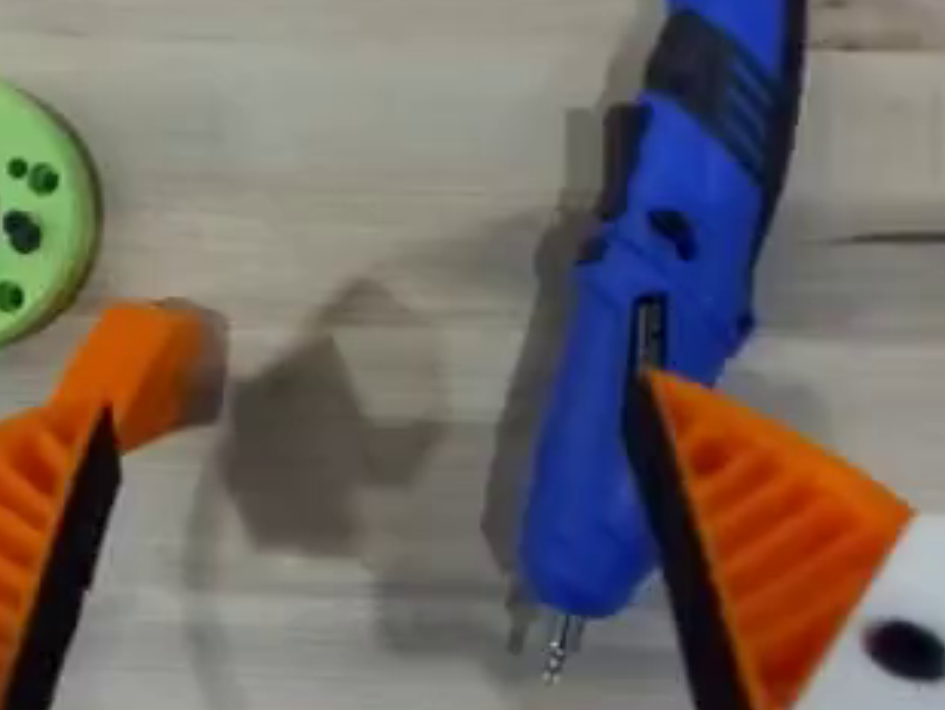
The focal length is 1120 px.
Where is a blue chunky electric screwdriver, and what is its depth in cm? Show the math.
Location: (704, 136)
Endpoints: (570, 291), (746, 331)
Span in the image = √((746 - 570)² + (331 - 291)²) = 180 px
Real span ≈ 5.3 cm
Distance from the camera = focal length × real span / span in the image = 1120 × 5.3 / 180 = 33.0 cm
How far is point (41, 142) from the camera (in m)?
0.349
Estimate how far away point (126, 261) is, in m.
0.368
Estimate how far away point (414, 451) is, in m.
0.365
